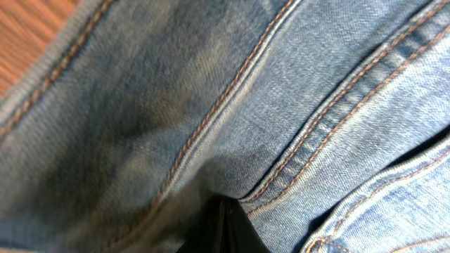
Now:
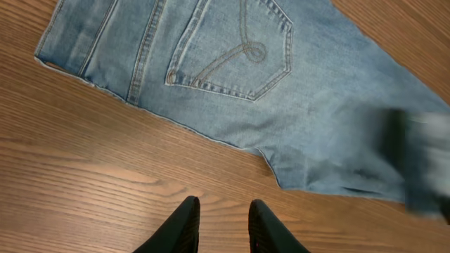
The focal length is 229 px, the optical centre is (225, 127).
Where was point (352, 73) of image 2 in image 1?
out of view
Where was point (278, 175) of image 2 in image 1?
out of view
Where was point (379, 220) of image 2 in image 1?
out of view
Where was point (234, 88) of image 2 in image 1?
out of view
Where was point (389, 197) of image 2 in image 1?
out of view
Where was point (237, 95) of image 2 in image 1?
out of view
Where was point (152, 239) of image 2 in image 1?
on the gripper
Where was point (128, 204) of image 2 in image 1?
out of view
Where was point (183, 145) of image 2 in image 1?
out of view
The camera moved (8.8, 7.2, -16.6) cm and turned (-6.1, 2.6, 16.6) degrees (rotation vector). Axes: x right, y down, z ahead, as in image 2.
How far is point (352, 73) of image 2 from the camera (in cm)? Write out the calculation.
In image 1: out of view, so can't triangulate
Depth ~ 33.5 cm
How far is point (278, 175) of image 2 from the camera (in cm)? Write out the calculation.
In image 1: out of view, so can't triangulate
Depth ~ 31.2 cm
